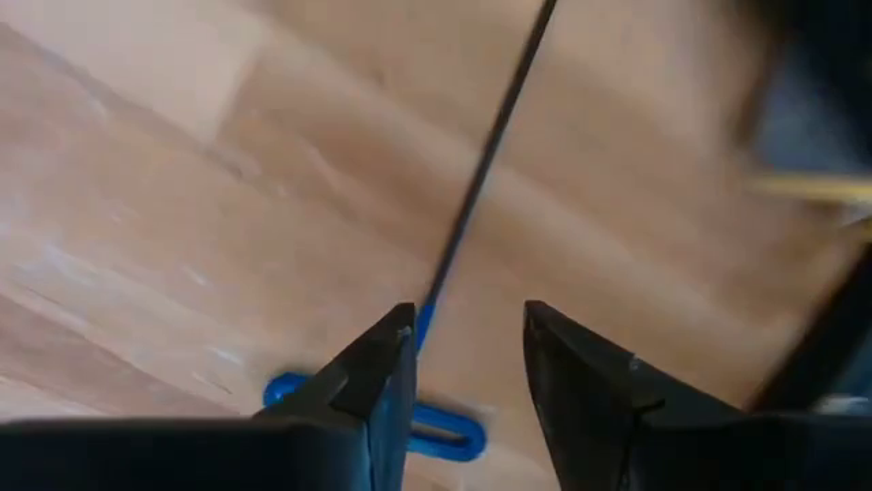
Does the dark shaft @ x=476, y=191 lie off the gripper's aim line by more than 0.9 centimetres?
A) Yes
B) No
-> A
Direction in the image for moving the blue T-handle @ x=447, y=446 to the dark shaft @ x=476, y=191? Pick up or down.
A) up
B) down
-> A
